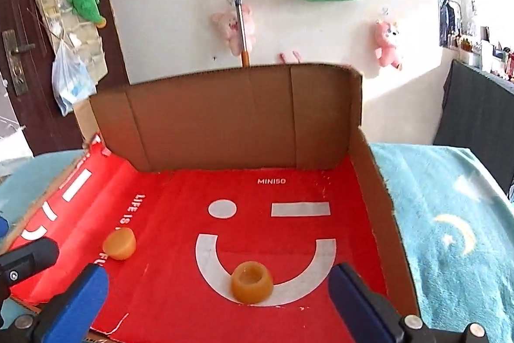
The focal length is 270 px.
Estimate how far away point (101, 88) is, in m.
1.209
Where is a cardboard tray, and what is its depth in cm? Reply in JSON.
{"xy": [382, 191], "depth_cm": 17.9}
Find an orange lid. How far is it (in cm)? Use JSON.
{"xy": [120, 244], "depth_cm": 26.0}
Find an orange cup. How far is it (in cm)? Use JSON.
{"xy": [252, 283], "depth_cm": 20.4}
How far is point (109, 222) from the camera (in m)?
0.319
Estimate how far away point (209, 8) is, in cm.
110.3
